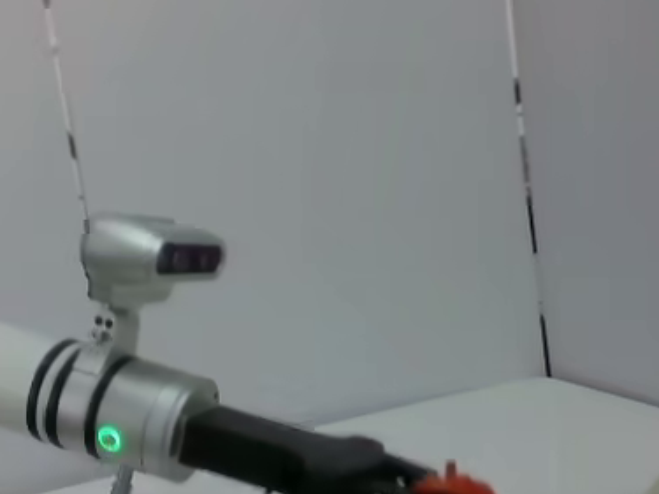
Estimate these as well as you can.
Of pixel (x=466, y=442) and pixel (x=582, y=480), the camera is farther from pixel (x=466, y=442).
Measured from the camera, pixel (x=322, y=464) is 50 centimeters away.
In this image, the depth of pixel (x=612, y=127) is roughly 84 centimeters.
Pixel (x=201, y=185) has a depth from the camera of 88 centimeters.
